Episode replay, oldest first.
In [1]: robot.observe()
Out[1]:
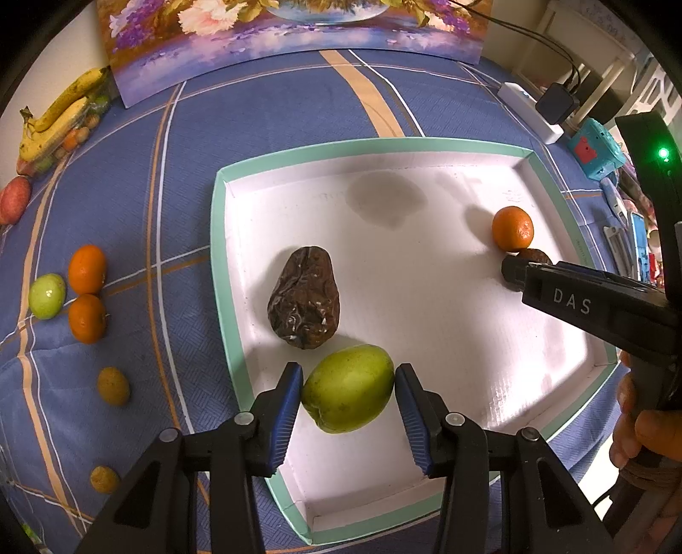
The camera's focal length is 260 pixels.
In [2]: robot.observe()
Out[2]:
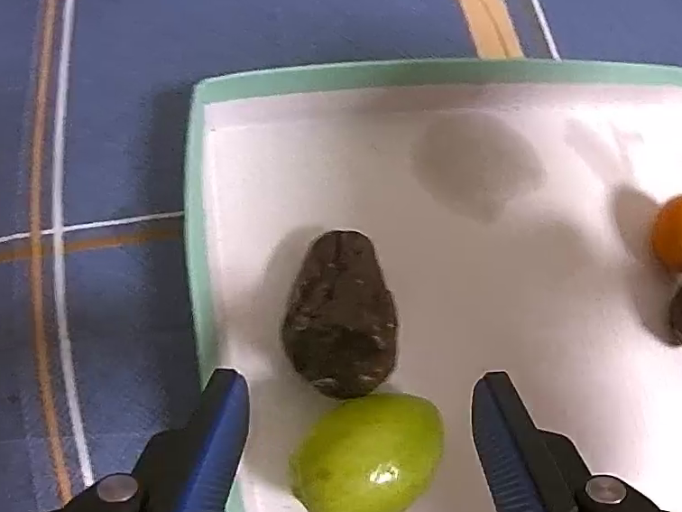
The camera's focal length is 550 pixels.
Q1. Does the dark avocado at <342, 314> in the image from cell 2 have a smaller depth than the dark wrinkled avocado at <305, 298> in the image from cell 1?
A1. no

